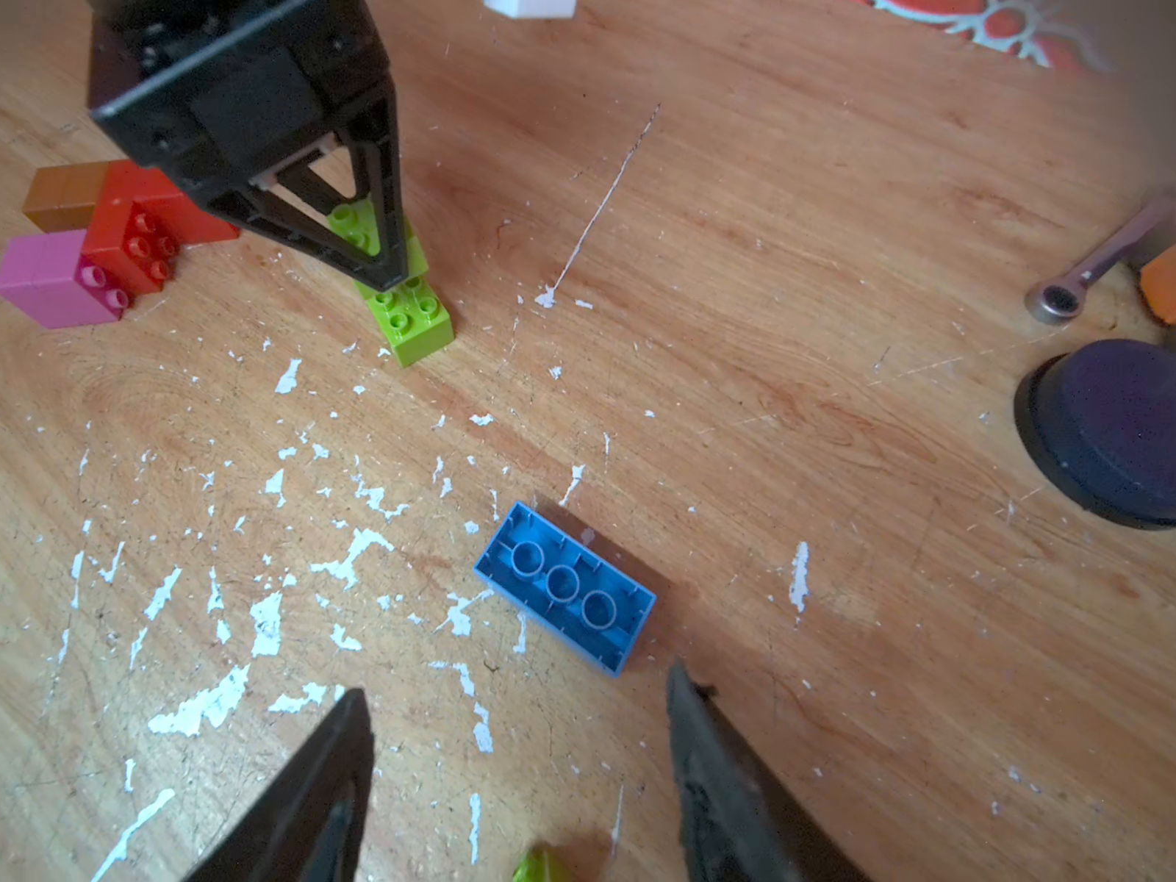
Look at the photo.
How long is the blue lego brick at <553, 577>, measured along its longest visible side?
74 mm
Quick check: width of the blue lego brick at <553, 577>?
36 mm
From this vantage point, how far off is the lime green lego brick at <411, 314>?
263 mm
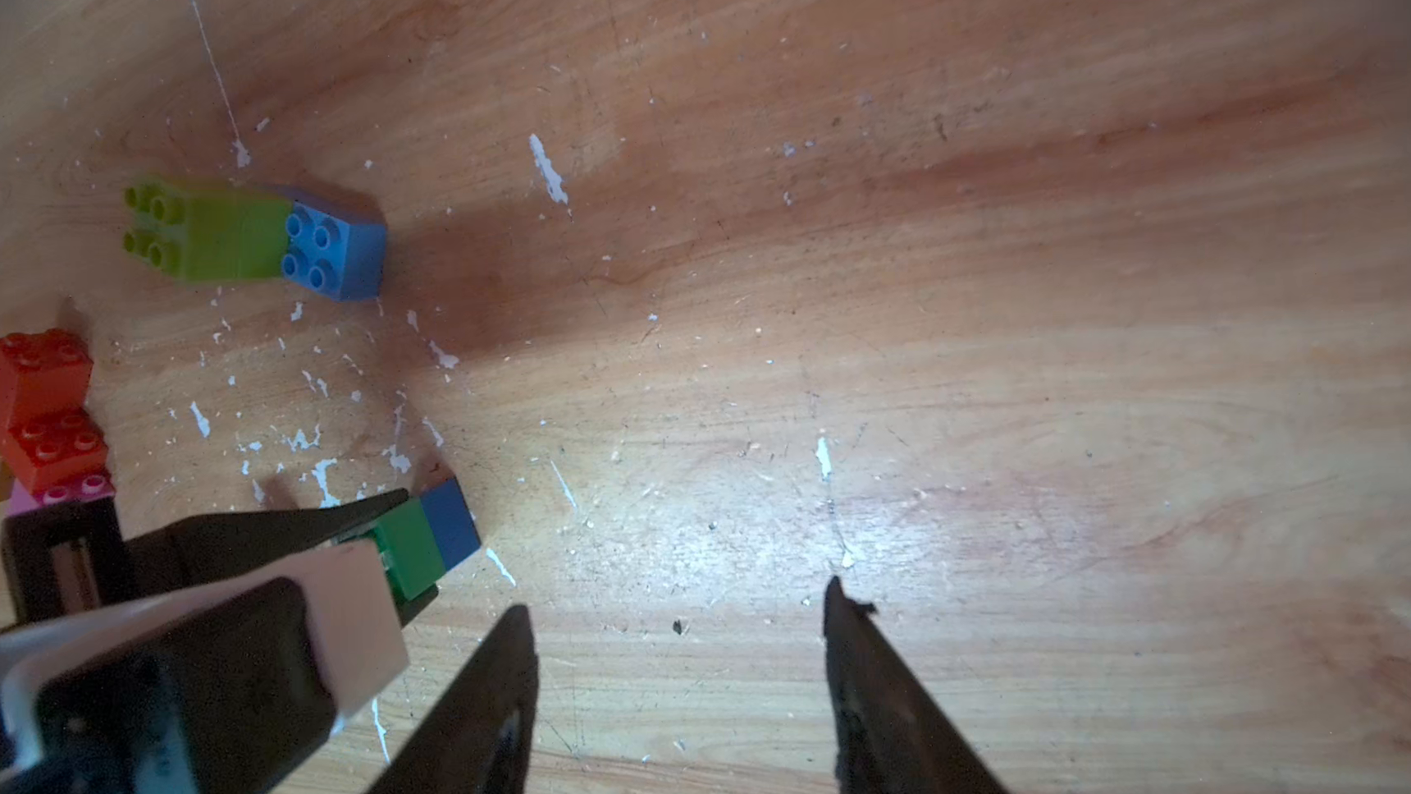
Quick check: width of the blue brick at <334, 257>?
34 mm
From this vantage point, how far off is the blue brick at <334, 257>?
190 mm
